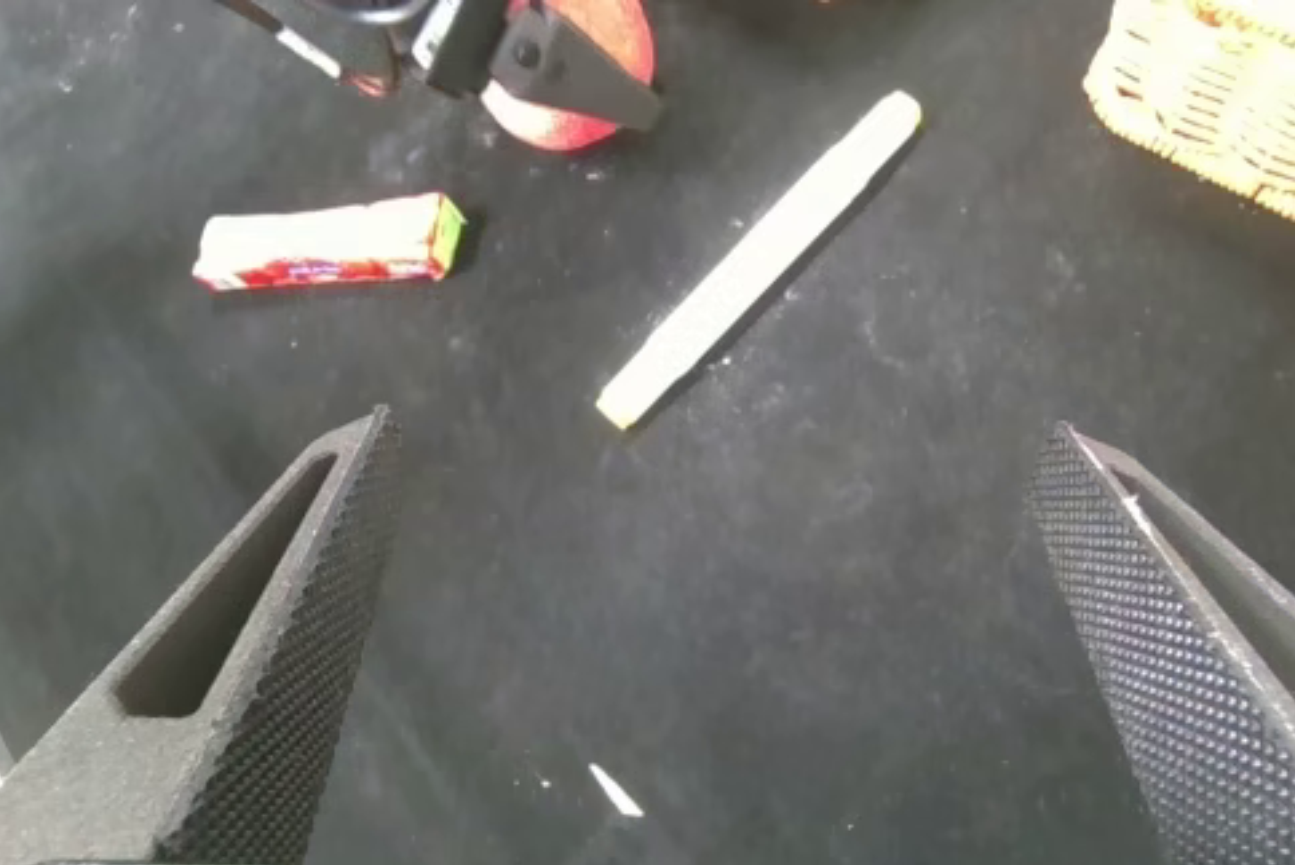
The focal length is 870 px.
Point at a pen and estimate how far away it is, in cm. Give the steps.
Pixel: (758, 261)
Edges: (607, 418), (913, 99)
Apparent size = √((913 - 607)² + (418 - 99)²) = 442 px
Physical size ≈ 15.6 cm
Depth = focal length × physical size / apparent size = 870 × 15.6 / 442 = 30.7 cm
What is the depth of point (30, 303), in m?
0.44
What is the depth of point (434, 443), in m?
0.34
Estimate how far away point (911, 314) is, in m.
0.29
